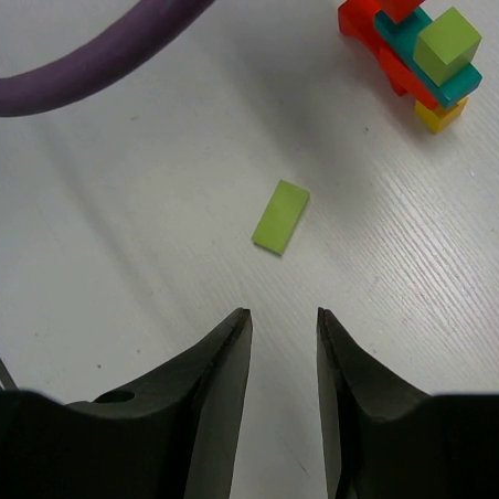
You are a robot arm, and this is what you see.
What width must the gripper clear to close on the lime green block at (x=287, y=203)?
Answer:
2.4 centimetres.
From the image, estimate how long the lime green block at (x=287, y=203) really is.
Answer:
5.0 centimetres.
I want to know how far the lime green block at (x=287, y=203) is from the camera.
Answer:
31.8 centimetres.
